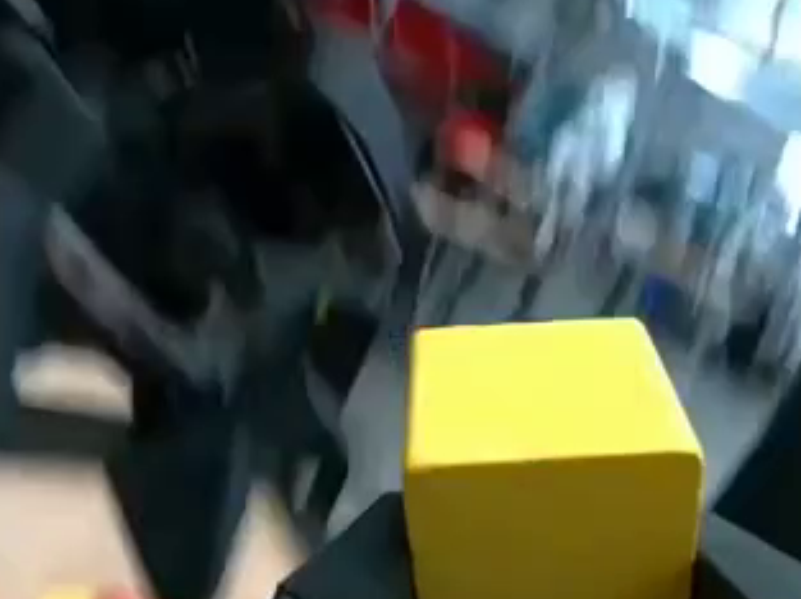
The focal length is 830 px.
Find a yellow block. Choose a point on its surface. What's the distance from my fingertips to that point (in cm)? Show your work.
Where the fingertips would meet: pixel (555, 523), depth ≈ 10.9 cm
Yellow block: pixel (554, 479), depth ≈ 8.6 cm
Forward = object depth - fingertip depth = 8.6 - 10.9 = -2.3 cm
Right of the fingertips ≈ -0.2 cm
Down from the fingertips ≈ -0.8 cm
Distance = √(forward² + right² + down²) = √((-2.3)² + (-0.2)² + (-0.8)²) = 2.4 cm
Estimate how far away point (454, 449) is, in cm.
8.6
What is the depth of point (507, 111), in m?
4.675
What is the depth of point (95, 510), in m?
0.638
